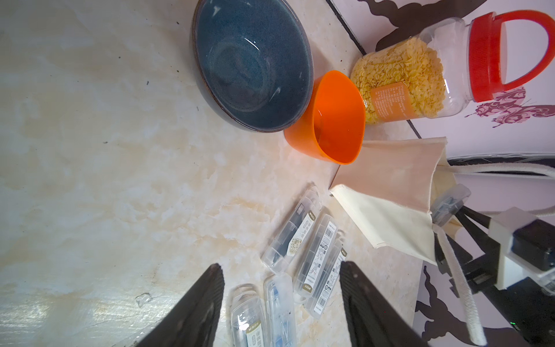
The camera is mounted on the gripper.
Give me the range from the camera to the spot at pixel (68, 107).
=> The spot at pixel (68, 107) sits about 16.1 centimeters away.
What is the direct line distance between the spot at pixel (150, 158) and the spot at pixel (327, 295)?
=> Straight line: 34.2 centimeters.
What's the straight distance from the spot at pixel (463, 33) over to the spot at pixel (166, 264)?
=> roughly 46.1 centimeters
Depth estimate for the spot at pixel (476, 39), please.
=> Depth: 24.7 centimeters.
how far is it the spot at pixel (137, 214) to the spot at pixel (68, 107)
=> Around 10.1 centimeters.
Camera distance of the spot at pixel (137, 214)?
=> Estimated at 19.1 centimeters.
